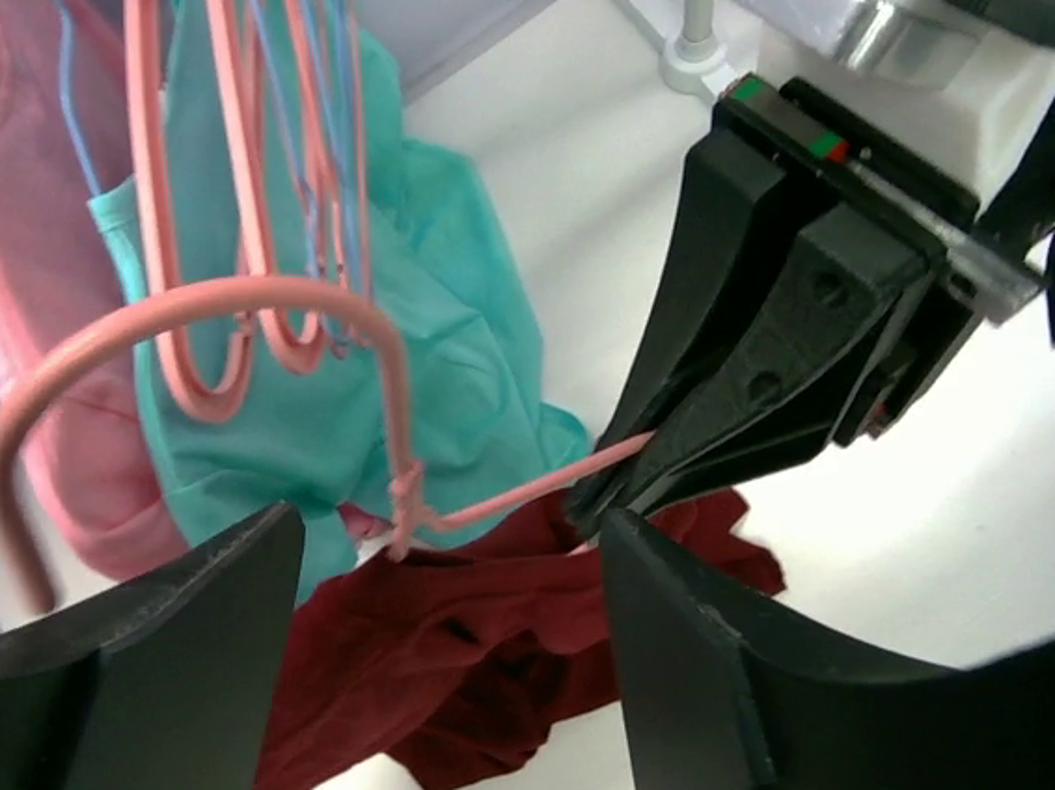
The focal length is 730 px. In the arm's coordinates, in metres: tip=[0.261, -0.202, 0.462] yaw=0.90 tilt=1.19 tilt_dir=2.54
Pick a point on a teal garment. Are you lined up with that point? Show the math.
Teal garment: at (304, 444)
Spot straight below the gripper: (564, 625)
Gap right in the picture ≈ -0.145 m
Gap up in the picture ≈ 0.099 m
Picture right, in the arm's axes = (cos(yaw), sin(yaw)) = (cos(0.90), sin(0.90)) = (0.622, 0.783)
Picture up, in the arm's axes = (-sin(yaw), cos(yaw)) = (-0.783, 0.622)
Move = gap right * picture right + gap up * picture up = -0.145 * (0.622, 0.783) + 0.099 * (-0.783, 0.622) = (-0.168, -0.052) m
New position = tip + move = (0.261, -0.202) + (-0.168, -0.052) = (0.093, -0.254) m
Distance to move = sqrt((-0.168)^2 + (-0.052)^2) = 0.176 m
Lined up (within 0.02 m)? 0.176 >= 0.02, so no
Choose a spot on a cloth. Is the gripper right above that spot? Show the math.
Cloth: at (40, 272)
Spot straight below the gripper: (564, 625)
Gap right in the picture ≈ -0.200 m
Gap up in the picture ≈ 0.130 m
Picture right, in the arm's axes = (cos(yaw), sin(yaw)) = (cos(0.90), sin(0.90)) = (0.622, 0.783)
Picture up, in the arm's axes = (-sin(yaw), cos(yaw)) = (-0.783, 0.622)
Move = gap right * picture right + gap up * picture up = -0.200 * (0.622, 0.783) + 0.130 * (-0.783, 0.622) = (-0.226, -0.076) m
New position = tip + move = (0.261, -0.202) + (-0.226, -0.076) = (0.035, -0.278) m
Distance to move = sqrt((-0.226)^2 + (-0.076)^2) = 0.238 m
Lined up (within 0.02 m)? 0.238 >= 0.02, so no
